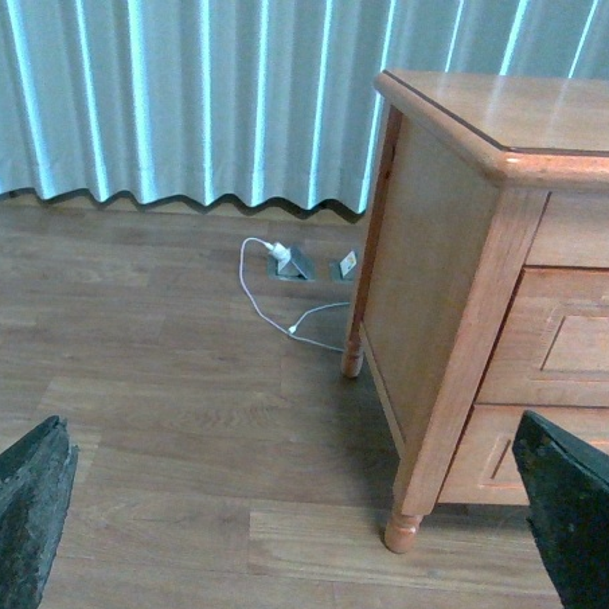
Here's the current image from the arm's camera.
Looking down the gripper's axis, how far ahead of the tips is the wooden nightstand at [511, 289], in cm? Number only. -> 32.9
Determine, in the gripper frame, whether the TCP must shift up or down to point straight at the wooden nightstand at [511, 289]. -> down
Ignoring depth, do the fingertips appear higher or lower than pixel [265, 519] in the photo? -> higher
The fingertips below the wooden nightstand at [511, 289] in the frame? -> yes
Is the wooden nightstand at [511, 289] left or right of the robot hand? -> right
